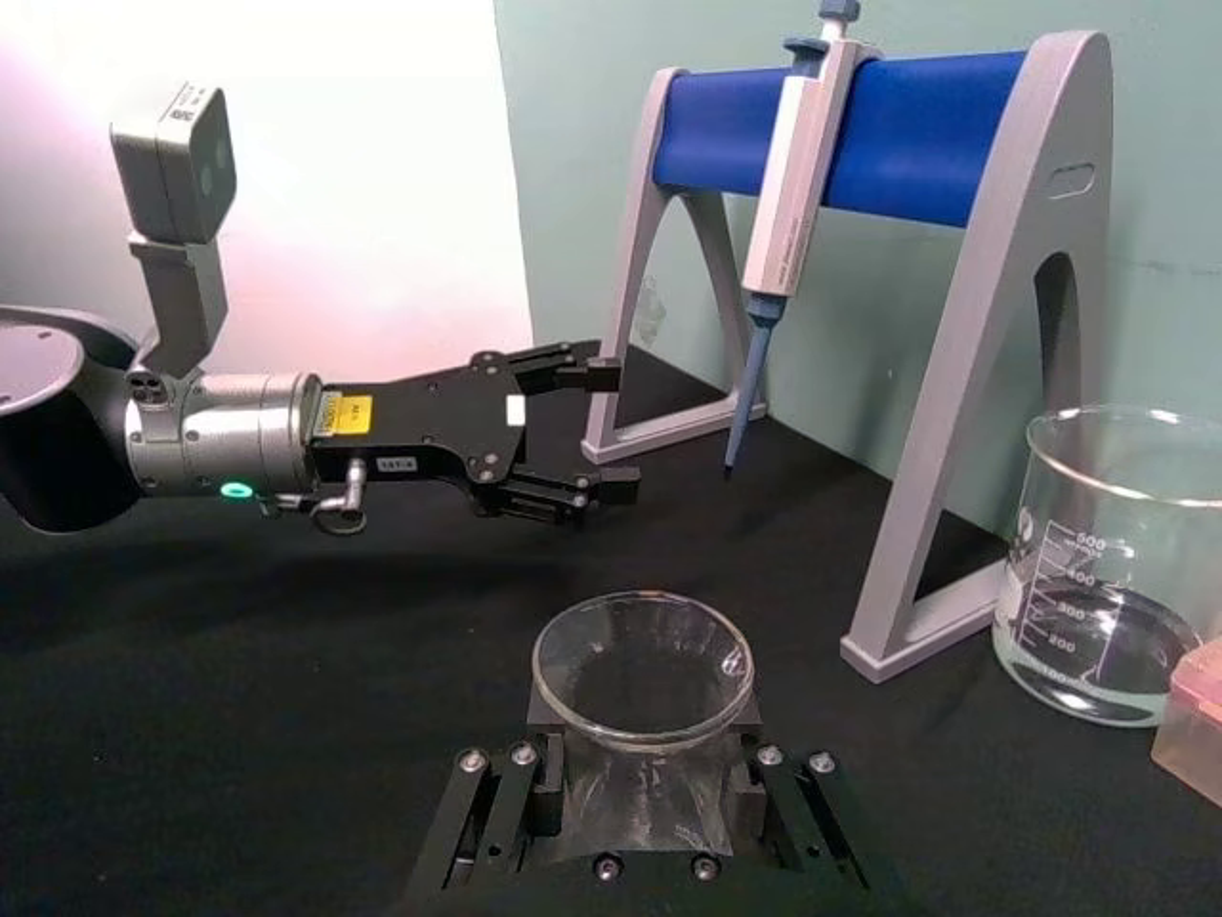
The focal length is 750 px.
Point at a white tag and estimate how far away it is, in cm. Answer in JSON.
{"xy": [512, 407], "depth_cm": 35.4}
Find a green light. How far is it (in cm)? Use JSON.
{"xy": [235, 490], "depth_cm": 33.7}
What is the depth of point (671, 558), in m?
0.461
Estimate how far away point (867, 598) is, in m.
0.359
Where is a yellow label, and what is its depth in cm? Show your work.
Location: (350, 411)
Opposite edges: (323, 414), (370, 418)
Apparent size = √((370 - 323)² + (418 - 414)²) = 47 px
Actual size ≈ 2.2 cm
Depth = focal length × actual size / apparent size = 750 × 2.2 / 47 = 35.1 cm
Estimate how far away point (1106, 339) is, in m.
0.377
